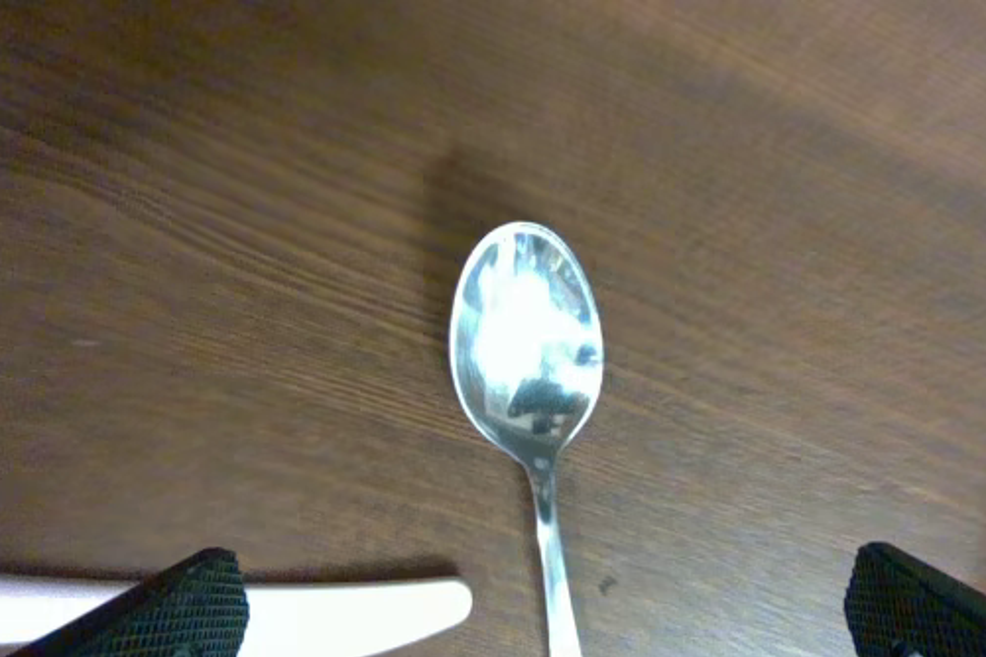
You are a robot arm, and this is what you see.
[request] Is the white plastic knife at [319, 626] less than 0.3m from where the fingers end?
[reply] yes
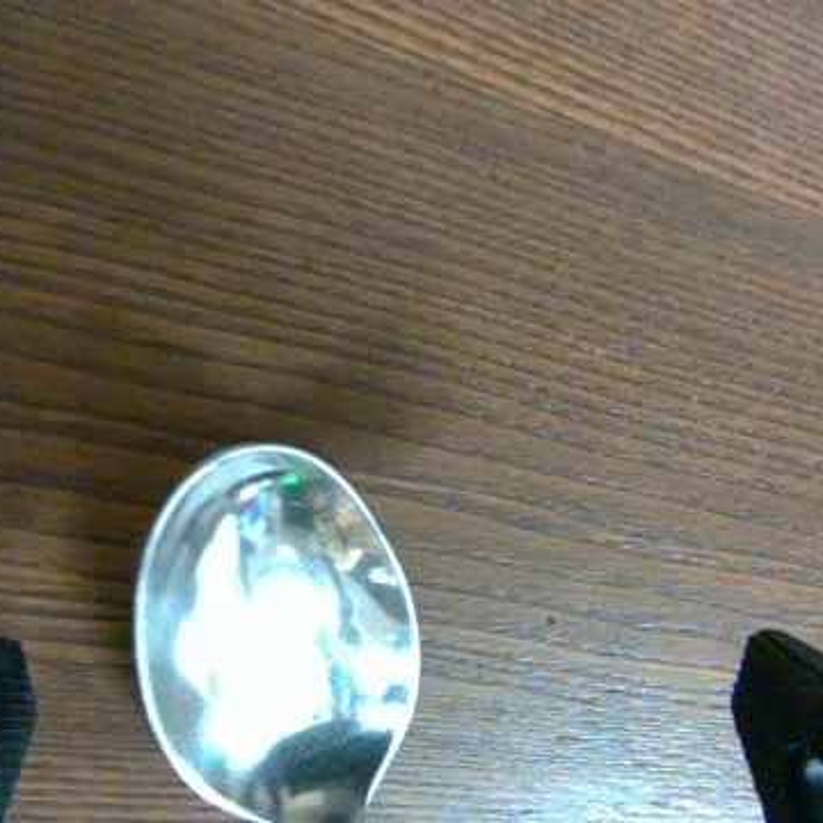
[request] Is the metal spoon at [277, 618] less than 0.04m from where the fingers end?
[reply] yes
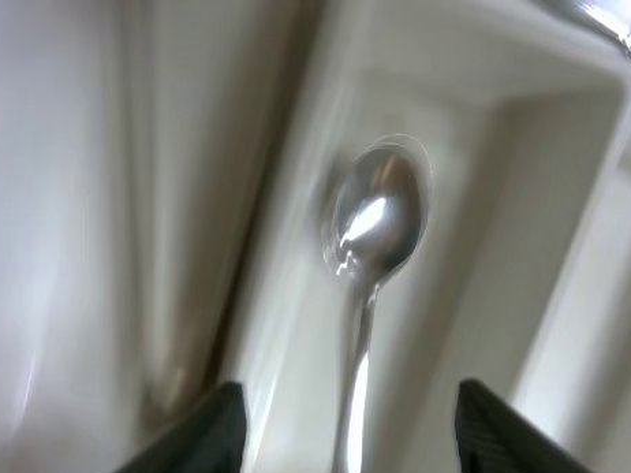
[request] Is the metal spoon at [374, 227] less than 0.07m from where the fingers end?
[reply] no
